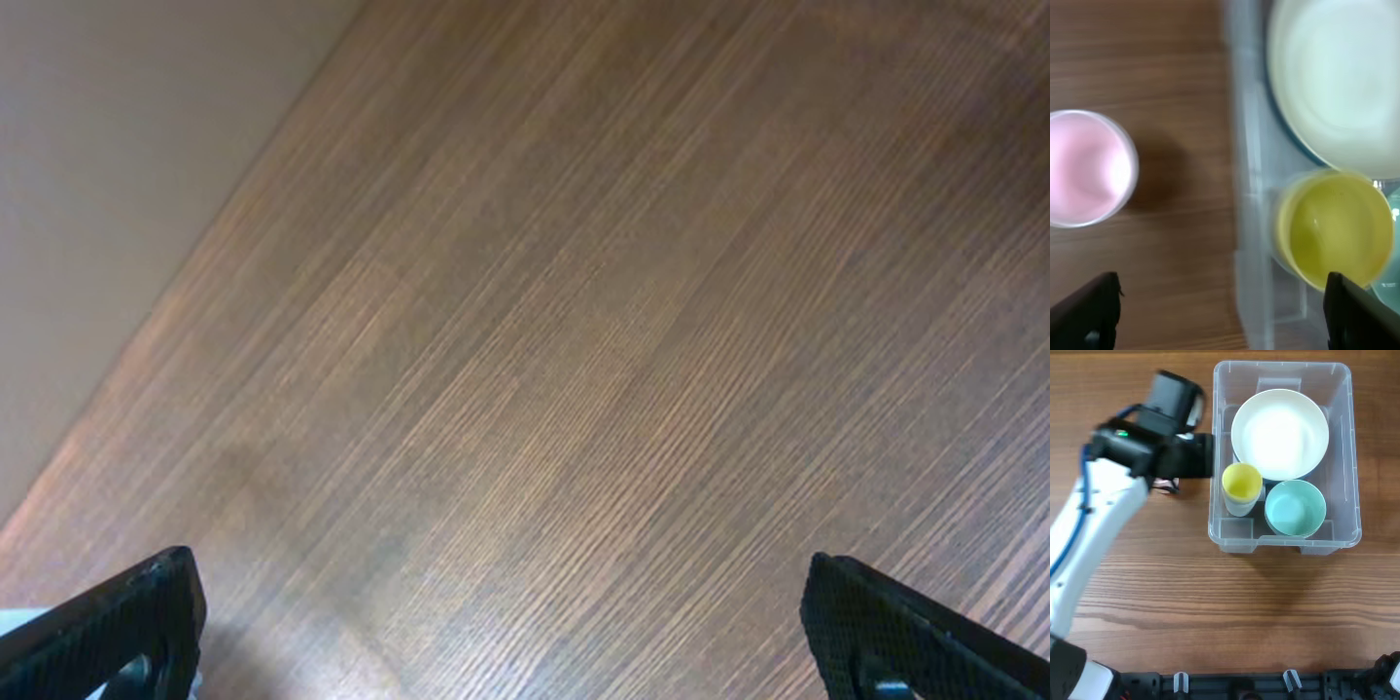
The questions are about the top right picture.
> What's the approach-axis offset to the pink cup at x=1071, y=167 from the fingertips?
Still 0.152 meters.
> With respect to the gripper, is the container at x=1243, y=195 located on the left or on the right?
right
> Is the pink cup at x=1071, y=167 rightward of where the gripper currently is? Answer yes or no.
no
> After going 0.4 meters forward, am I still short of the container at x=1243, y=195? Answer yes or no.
no
